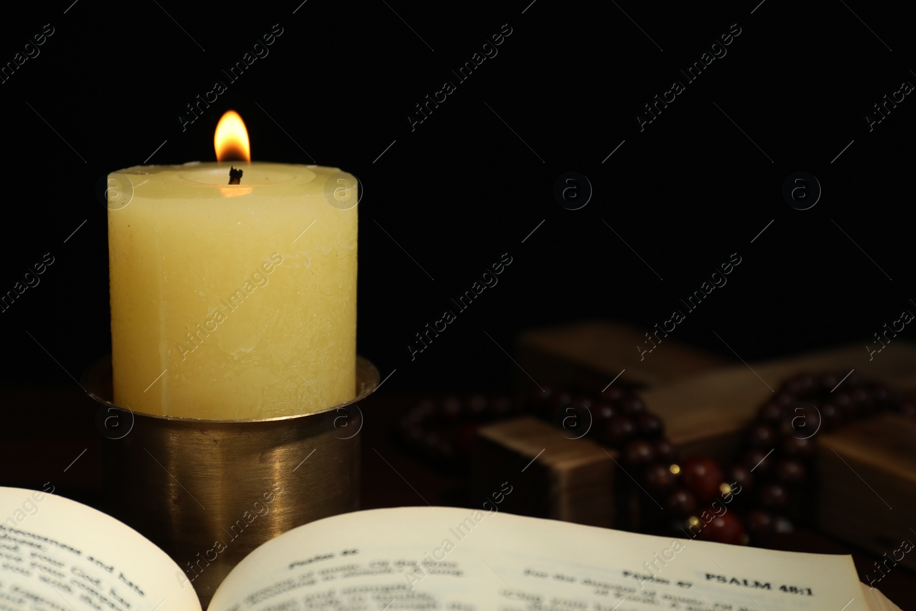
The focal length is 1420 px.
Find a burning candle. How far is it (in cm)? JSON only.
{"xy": [232, 284], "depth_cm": 35.0}
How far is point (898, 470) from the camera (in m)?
0.41
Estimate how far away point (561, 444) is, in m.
0.42
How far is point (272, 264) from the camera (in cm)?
35.3
